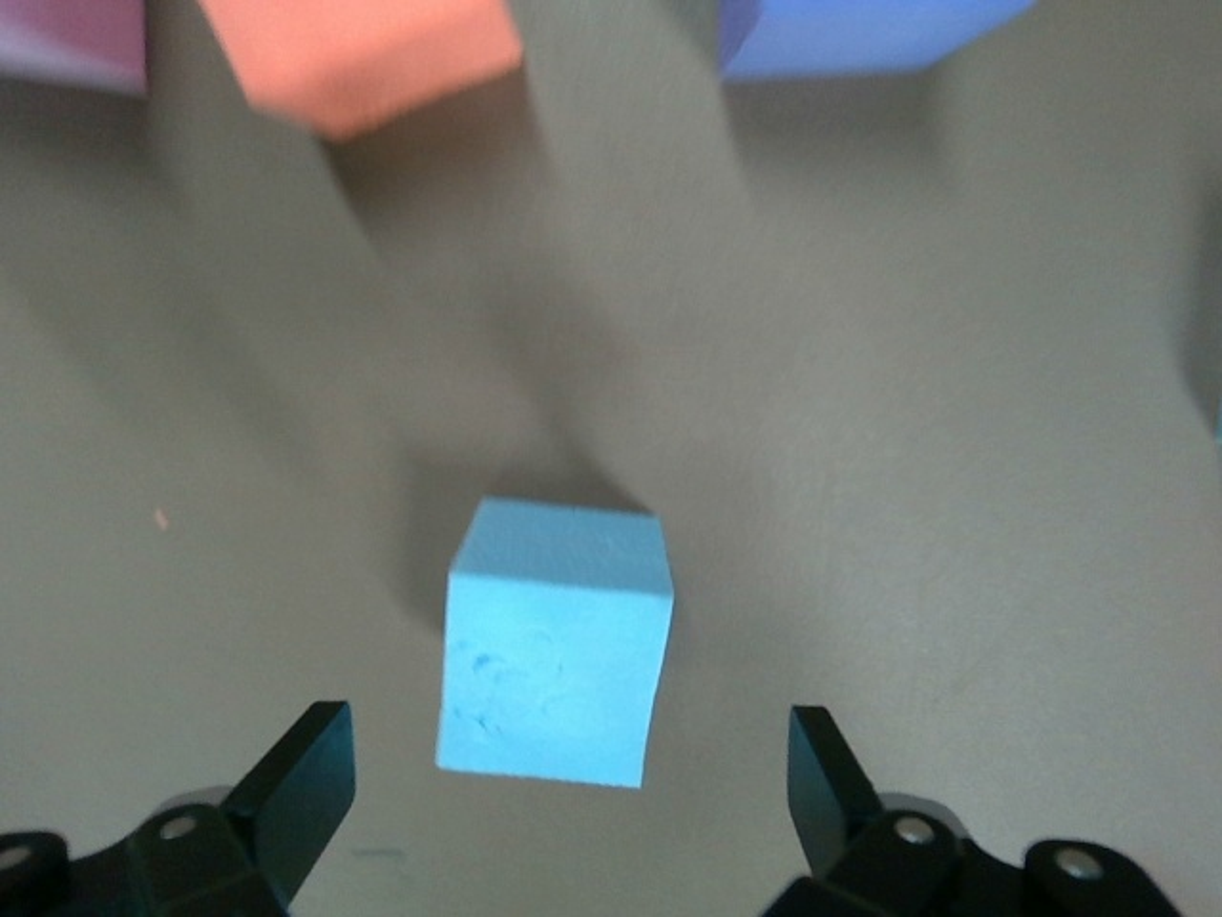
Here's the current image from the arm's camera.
[INFO] estimated width of the light blue block @ (562, 593): 5.6 cm.
[INFO] real length of the light blue block @ (562, 593): 8.2 cm.
[INFO] which nearer the orange block @ (333, 65) or the purple block @ (73, 42): The orange block.
